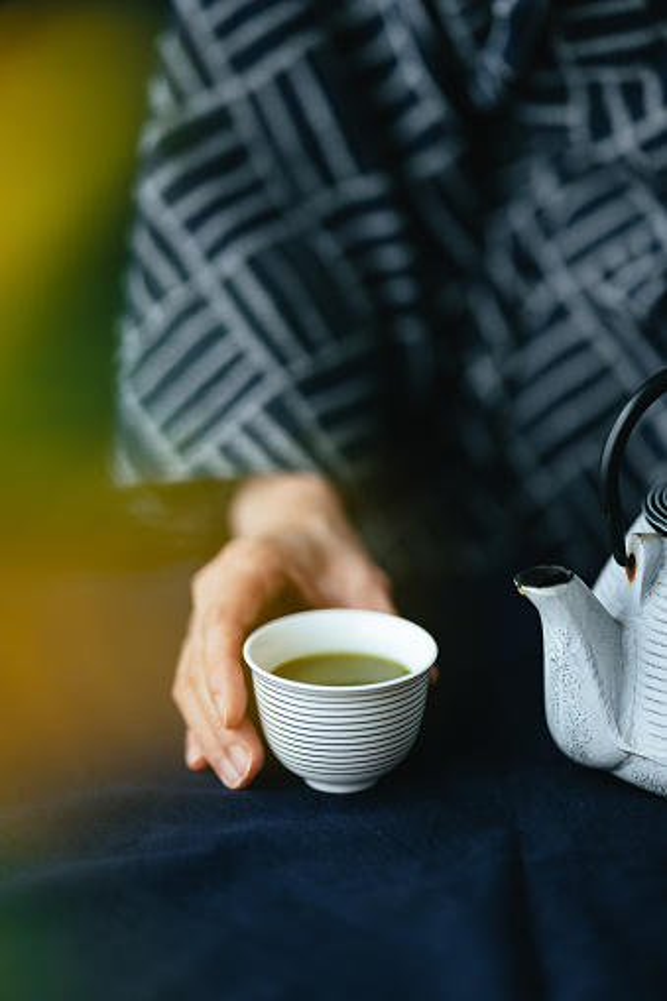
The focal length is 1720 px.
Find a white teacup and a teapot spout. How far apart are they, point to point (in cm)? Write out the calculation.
White teacup: at (341, 712), depth ≈ 65.3 cm
Teapot spout: at (579, 665), depth ≈ 64.3 cm
Difference across the image ≈ 9.1 cm
Depth difference = 65.3 - 64.3 = 1.0 cm
Straight-line distance = √(difference across the image² + depth difference²) = √(9.1² + 1.0²) = 9.2 cm
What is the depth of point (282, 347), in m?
0.860
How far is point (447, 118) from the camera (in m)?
0.870
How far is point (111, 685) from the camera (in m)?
0.770
